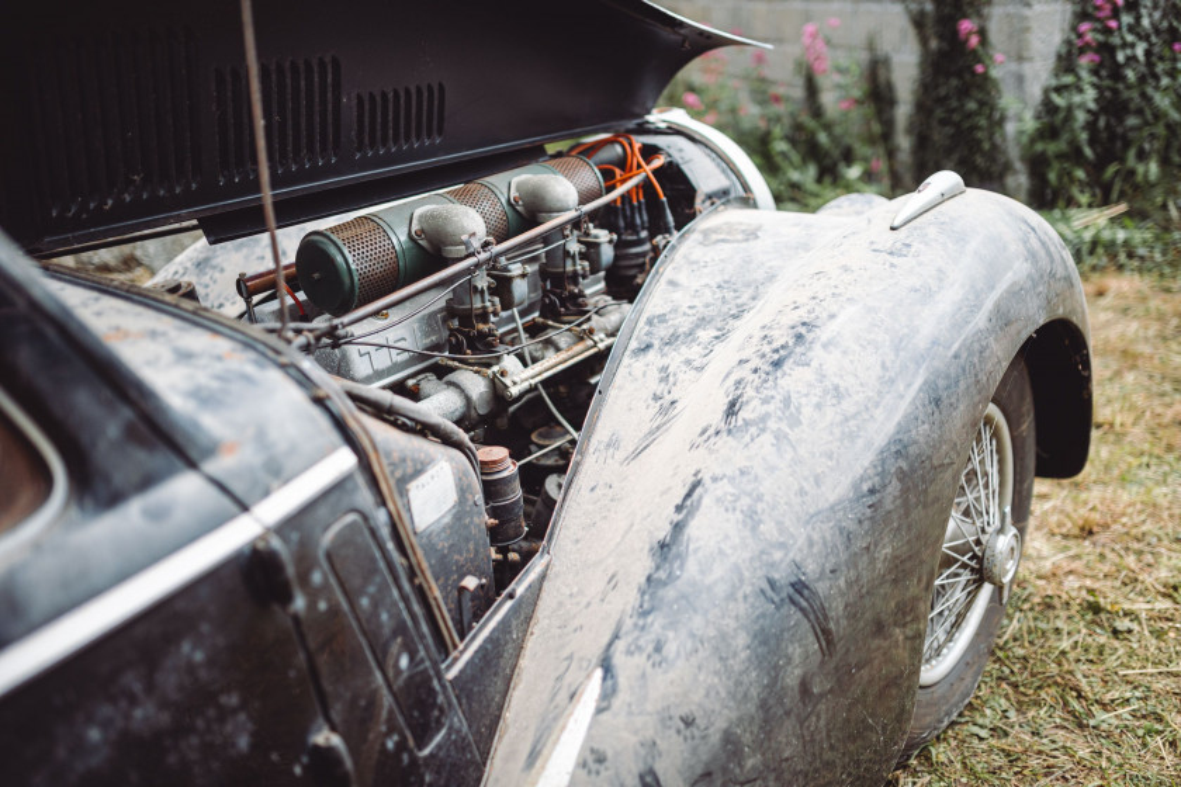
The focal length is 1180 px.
Q: Give the depth of the cylindrical air filter at column 408, row 255 relative to the camera. Use centimetres. Roughly is fine. Write numbers in words.
A: One hundred seventy-three centimetres.
Q: Please compute the straight-line distance between the cylindrical air filter at column 408, row 255 and the rubber hose at column 412, row 416. Use centimetres. Roughly is fine. Write numbers in words.
A: Forty-two centimetres.
Q: Give me the range from the camera to the car tire at column 977, row 558. Use centimetres. Roughly is fine. Write numbers in words.
A: One hundred ninety centimetres.
Q: Which is the far one, the rubber hose at column 412, row 416 or the spot at column 231, row 139?
A: The spot at column 231, row 139.
